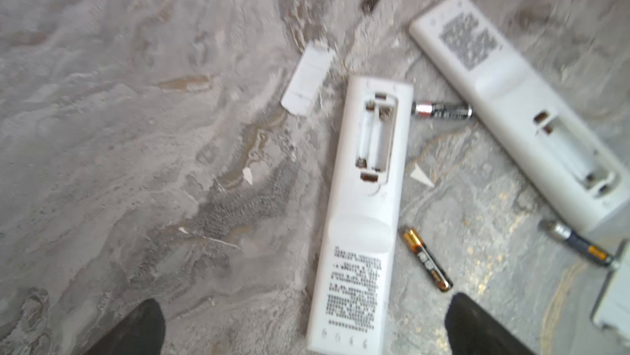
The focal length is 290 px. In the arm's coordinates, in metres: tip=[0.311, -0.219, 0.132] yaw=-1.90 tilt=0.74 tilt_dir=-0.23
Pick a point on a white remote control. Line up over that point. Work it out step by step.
White remote control: at (348, 313)
Going straight down, the gripper lands at: (315, 272)
Gap right in the picture ≈ 0.021 m
Gap up in the picture ≈ -0.024 m
Picture right, in the arm's axes = (cos(yaw), sin(yaw)) = (cos(-1.90), sin(-1.90)) = (-0.323, -0.946)
Picture up, in the arm's axes = (-sin(yaw), cos(yaw)) = (0.946, -0.323)
Move = gap right × picture right + gap up × picture up = 0.021 × (-0.323, -0.946) + (-0.024) × (0.946, -0.323) = (-0.029, -0.012) m
New position = tip + move = (0.311, -0.219) + (-0.029, -0.012) = (0.282, -0.231) m
Length of the move = √((-0.029)² + (-0.012)²) = 0.031 m
Lined up before moving (within 0.02 m)? 0.031 ≥ 0.02, so no
